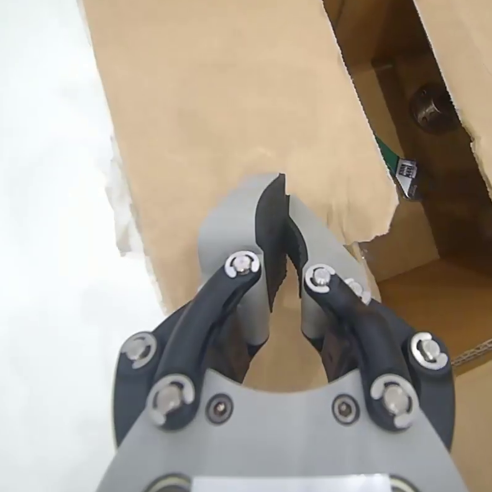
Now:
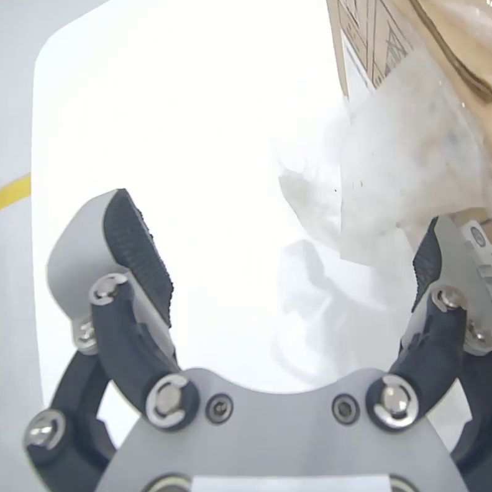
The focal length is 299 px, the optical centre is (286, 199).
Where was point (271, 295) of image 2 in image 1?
[94, 286]
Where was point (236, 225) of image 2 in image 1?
[63, 227]
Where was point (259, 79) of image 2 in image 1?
[89, 89]
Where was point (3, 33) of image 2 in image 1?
out of view
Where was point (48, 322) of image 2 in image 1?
out of view
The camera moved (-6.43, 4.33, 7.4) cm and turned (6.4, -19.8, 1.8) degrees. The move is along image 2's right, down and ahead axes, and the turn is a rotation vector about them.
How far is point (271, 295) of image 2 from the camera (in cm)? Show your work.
Match in image 1: (94, 286)
Lens distortion: too large to triangulate
Depth by eye ≈ 23.1 cm
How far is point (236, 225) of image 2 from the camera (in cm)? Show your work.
Match in image 1: (63, 227)
Lens distortion: too large to triangulate
Depth by eye ≈ 25.0 cm
